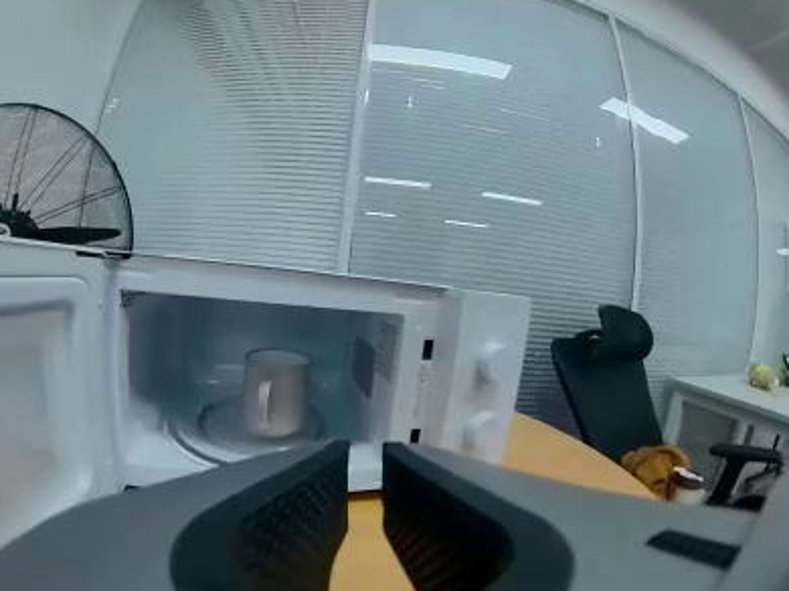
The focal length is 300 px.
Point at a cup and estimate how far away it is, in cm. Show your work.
Pixel: (272, 373)
Endpoints: (243, 392), (306, 395)
Span in the image = sqrt((306 - 243)**2 + (395 - 392)**2) = 63 px
Actual span ~ 7.4 cm
Distance from the camera = focal length * actual span / span in the image = 300 * 7.4 / 63 = 35.2 cm
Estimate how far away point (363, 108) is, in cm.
92.5
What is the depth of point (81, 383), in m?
0.20
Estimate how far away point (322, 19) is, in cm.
91.5
